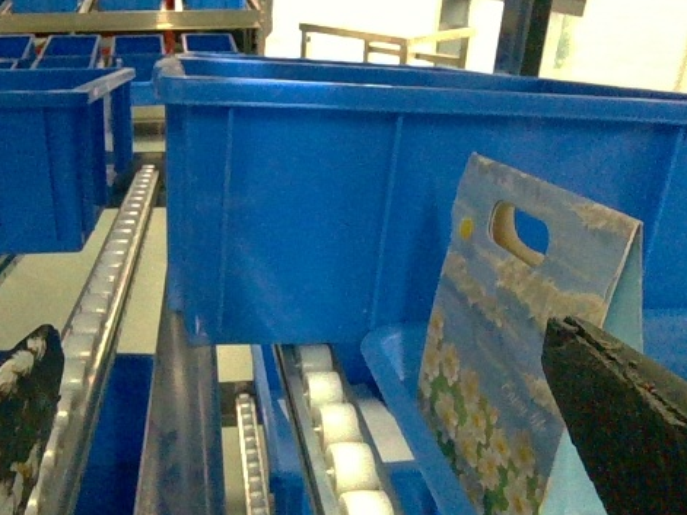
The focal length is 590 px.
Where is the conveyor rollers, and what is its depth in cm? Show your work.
Position in the image: (340, 461)
Edges: (302, 464), (370, 435)
Size in pixels = sqrt((370 - 302)**2 + (464 - 435)**2) = 74 px
Real size ~ 4.3 cm
Depth = focal length * real size / size in pixels = 590 * 4.3 / 74 = 34.3 cm
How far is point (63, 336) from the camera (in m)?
0.48
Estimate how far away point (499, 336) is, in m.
0.26
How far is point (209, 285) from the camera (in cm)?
37.1
